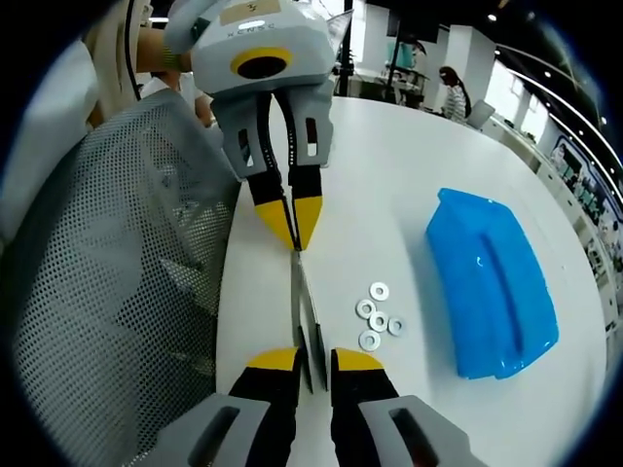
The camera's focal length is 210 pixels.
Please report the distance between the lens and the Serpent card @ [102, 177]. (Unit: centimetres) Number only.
Not in this picture
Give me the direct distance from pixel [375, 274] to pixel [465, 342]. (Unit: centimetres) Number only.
9.7
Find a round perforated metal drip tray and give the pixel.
Not in this picture
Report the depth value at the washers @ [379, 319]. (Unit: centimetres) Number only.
14.4
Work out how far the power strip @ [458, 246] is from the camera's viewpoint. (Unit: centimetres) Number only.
Can't see any power strip
